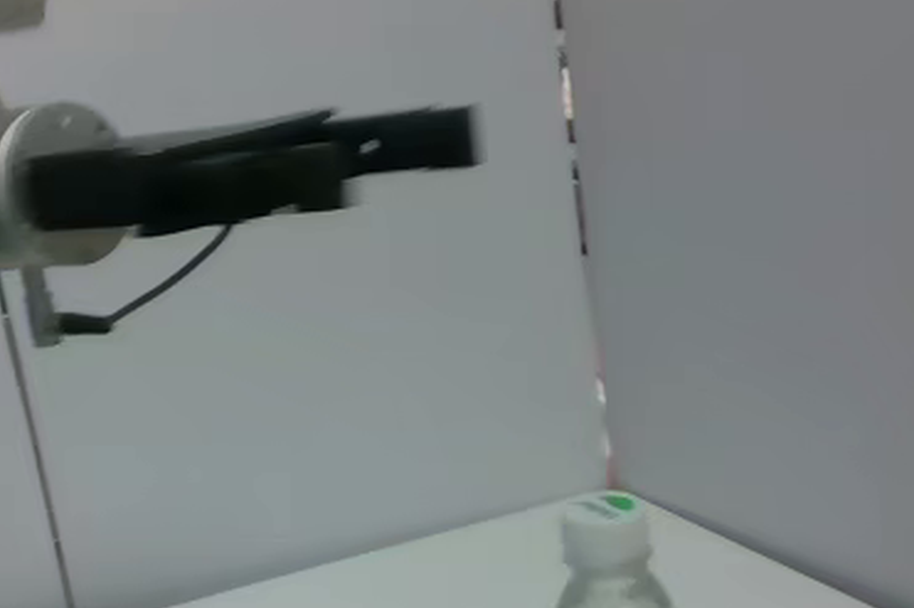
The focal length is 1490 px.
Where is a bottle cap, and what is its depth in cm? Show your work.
Pixel: (607, 523)
Edges: (562, 534), (648, 527)
Size in the image = √((648 − 562)² + (534 − 527)²) = 86 px
Real size ≈ 3.1 cm
Distance = focal length × real size ÷ size in the image = 1490 × 3.1 ÷ 86 = 53.7 cm
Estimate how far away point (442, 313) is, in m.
1.041
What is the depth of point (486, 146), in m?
1.030
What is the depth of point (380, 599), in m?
0.960
